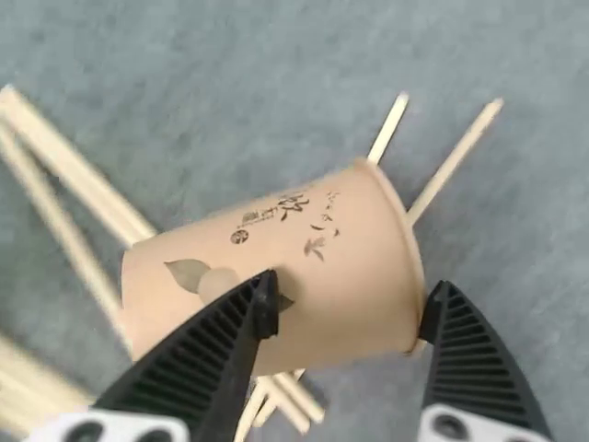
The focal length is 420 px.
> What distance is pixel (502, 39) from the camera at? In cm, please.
Close to 21.6 cm.
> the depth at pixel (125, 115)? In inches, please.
Around 7.3 in.
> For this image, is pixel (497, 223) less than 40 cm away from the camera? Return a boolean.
true
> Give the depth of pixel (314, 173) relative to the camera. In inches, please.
7.8 in, roughly.
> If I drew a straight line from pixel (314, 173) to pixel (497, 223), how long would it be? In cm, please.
That's roughly 9.8 cm.
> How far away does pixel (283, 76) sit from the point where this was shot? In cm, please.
Close to 19.7 cm.
